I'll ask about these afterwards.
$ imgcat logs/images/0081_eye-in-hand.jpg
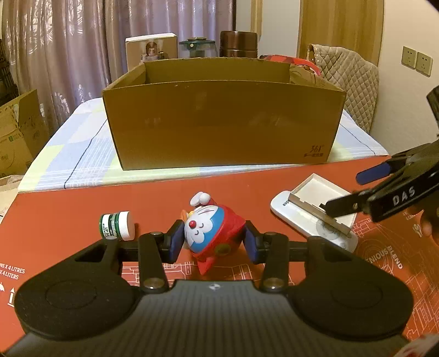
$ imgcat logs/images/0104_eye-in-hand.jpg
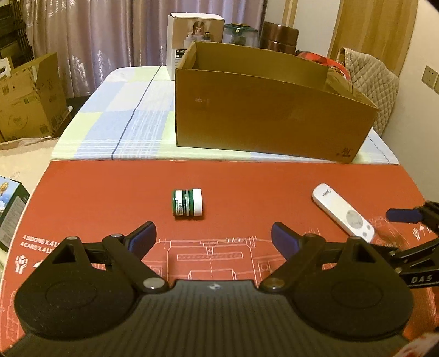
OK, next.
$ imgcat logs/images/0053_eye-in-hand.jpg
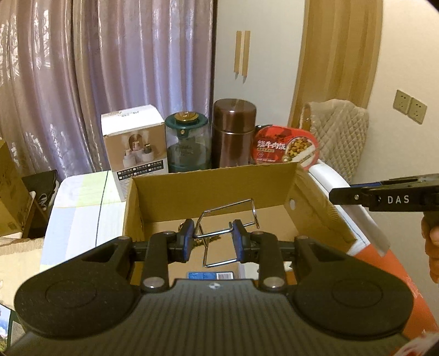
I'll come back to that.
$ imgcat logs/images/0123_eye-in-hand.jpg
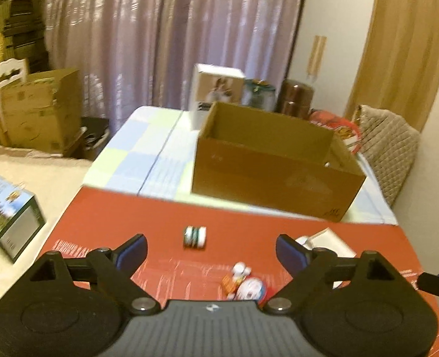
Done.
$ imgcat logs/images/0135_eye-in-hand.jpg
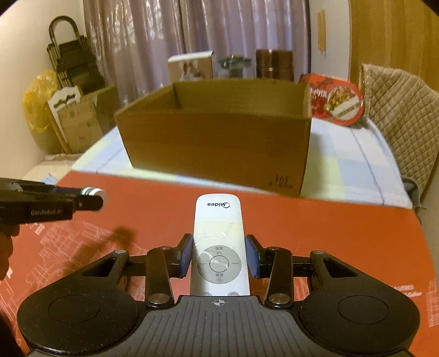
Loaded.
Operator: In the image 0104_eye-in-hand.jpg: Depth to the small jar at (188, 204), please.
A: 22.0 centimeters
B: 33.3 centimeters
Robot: A: 22.0 centimeters
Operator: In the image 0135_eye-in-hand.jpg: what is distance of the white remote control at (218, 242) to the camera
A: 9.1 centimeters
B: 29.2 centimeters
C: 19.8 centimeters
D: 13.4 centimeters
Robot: D: 13.4 centimeters
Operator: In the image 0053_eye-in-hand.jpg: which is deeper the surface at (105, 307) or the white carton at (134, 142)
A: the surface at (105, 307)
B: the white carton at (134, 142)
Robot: B: the white carton at (134, 142)
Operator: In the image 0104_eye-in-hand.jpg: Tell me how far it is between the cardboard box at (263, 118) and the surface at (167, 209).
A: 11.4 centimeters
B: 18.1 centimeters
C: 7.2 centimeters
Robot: B: 18.1 centimeters
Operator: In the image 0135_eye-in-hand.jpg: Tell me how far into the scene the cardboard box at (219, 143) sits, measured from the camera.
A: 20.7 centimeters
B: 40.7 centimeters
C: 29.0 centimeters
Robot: C: 29.0 centimeters
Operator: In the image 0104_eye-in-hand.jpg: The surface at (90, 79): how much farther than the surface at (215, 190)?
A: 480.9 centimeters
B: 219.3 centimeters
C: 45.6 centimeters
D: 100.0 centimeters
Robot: D: 100.0 centimeters
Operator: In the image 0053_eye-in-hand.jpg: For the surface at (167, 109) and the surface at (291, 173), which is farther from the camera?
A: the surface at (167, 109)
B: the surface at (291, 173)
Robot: A: the surface at (167, 109)
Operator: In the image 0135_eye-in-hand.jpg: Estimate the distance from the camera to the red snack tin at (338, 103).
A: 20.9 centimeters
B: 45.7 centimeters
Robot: B: 45.7 centimeters
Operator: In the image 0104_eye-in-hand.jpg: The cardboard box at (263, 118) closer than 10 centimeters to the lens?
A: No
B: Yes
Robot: A: No
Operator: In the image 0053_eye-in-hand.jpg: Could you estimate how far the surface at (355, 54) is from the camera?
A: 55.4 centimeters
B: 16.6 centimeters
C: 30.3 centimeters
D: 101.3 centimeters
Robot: A: 55.4 centimeters
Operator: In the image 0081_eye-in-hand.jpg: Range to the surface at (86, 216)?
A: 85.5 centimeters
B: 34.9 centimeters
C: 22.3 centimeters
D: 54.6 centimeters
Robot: C: 22.3 centimeters
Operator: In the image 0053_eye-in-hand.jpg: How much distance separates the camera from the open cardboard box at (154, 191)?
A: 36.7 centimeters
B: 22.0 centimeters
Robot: A: 36.7 centimeters
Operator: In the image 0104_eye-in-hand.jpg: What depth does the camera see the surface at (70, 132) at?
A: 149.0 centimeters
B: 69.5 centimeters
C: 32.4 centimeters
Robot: C: 32.4 centimeters
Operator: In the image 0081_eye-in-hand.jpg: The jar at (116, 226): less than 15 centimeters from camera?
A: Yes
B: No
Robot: B: No
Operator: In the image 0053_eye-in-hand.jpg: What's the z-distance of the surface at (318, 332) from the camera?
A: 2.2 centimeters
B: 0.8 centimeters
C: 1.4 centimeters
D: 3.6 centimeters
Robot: D: 3.6 centimeters
